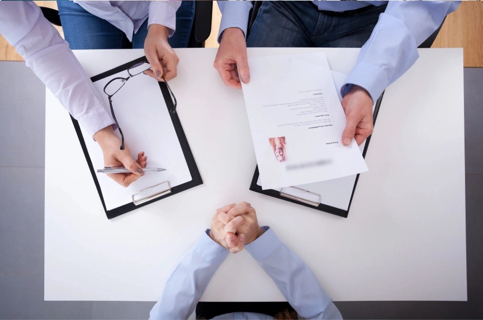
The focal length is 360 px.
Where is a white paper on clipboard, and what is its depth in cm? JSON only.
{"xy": [140, 137], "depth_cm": 79.8}
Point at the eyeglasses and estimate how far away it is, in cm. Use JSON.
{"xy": [119, 85], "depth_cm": 82.2}
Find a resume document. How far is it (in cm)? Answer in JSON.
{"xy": [297, 121], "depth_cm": 76.4}
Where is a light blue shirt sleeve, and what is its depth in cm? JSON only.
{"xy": [292, 277], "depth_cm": 78.0}
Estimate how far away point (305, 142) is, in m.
0.749
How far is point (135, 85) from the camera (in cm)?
81.8
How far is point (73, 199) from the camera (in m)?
0.820
